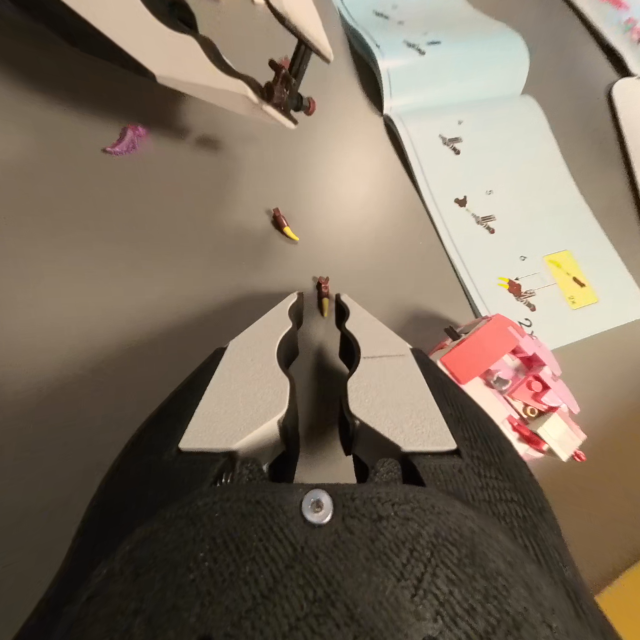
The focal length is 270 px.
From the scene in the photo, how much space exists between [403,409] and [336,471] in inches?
3.21

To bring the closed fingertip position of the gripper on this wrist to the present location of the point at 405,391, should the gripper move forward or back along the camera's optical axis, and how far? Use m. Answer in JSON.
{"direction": "back", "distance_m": 0.075}

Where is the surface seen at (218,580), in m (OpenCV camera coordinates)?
(-0.016, 0.040, 0.042)

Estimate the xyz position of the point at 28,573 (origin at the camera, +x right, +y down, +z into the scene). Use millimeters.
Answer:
(-119, 104, 110)

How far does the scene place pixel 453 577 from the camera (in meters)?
0.04

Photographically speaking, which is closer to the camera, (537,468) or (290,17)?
(290,17)

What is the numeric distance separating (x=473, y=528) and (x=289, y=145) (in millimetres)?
213

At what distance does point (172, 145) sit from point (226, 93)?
0.241 ft

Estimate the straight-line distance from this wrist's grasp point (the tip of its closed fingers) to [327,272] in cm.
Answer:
1.8

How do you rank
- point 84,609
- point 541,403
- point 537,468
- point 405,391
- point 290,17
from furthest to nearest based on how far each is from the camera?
1. point 537,468
2. point 541,403
3. point 290,17
4. point 405,391
5. point 84,609

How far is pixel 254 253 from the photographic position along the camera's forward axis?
160 mm

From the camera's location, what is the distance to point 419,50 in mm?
198

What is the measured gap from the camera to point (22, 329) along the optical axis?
13.4 centimetres

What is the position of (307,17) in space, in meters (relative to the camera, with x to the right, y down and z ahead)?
(-0.005, -0.120, 0.106)

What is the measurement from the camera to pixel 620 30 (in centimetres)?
26.2

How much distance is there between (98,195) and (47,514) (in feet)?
0.54

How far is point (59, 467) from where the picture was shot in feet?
0.40

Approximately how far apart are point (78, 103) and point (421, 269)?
0.799ft

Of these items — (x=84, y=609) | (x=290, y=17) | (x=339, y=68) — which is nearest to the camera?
(x=84, y=609)

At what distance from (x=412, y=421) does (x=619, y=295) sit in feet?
0.71

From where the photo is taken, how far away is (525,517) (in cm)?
5.2

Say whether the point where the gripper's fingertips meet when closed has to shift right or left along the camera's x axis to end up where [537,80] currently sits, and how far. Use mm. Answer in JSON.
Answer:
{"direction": "right", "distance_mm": 189}

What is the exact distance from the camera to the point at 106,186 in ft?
0.52

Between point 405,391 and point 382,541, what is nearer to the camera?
point 382,541

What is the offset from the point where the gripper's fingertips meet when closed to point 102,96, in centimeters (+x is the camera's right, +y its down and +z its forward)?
(-14.2, -13.2, 2.2)

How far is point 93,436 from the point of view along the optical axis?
0.13 meters

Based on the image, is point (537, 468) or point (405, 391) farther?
point (537, 468)
